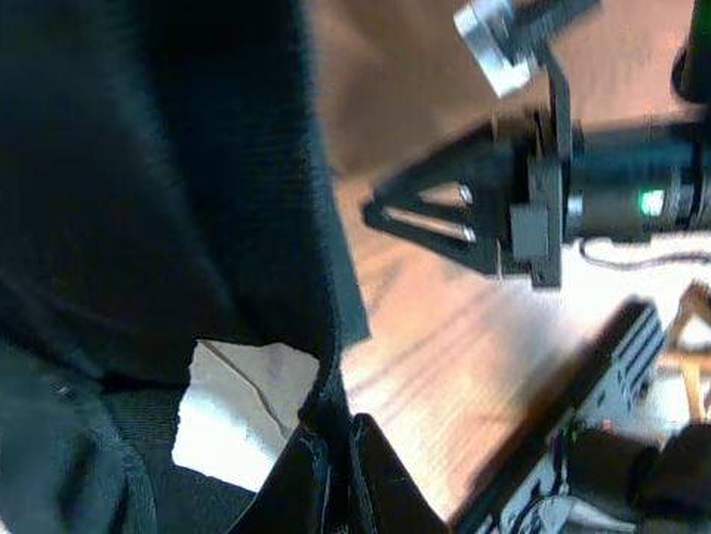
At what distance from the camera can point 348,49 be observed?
320mm

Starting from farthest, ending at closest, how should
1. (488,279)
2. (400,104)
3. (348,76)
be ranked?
(488,279), (400,104), (348,76)

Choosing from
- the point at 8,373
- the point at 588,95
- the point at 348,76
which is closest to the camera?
the point at 8,373

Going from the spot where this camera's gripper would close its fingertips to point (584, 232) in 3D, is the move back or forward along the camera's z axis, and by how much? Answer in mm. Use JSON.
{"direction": "forward", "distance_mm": 142}

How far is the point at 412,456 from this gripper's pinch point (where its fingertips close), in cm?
28.5

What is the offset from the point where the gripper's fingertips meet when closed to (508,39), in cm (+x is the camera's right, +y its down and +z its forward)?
(6.9, -13.0, 10.9)

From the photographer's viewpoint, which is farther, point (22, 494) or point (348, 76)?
point (348, 76)

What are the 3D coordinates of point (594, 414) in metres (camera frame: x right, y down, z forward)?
(0.217, 0.134, 0.443)

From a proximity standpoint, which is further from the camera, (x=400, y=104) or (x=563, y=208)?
(x=400, y=104)

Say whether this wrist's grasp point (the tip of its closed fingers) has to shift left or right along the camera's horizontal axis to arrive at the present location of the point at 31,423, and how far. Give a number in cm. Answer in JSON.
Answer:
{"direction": "left", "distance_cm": 14.9}

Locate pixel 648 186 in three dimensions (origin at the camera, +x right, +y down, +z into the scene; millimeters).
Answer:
(131, -36, 219)

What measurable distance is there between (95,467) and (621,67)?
1.931 ft

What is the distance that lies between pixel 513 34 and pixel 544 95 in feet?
0.852

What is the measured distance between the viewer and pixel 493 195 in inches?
9.02

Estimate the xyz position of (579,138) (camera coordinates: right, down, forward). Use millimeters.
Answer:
(107, -61, 232)

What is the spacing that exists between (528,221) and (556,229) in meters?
0.012

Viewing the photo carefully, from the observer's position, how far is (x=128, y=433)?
0.242 metres

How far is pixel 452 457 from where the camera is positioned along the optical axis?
0.380 m

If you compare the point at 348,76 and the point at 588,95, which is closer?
the point at 348,76

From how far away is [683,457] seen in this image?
34.2cm

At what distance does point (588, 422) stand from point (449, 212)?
284mm

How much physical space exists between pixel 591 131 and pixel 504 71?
0.194ft

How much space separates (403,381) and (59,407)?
0.714ft

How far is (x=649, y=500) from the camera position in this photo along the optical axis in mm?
349

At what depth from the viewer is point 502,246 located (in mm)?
239

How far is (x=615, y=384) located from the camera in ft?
1.529

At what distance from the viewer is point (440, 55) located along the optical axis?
1.206ft
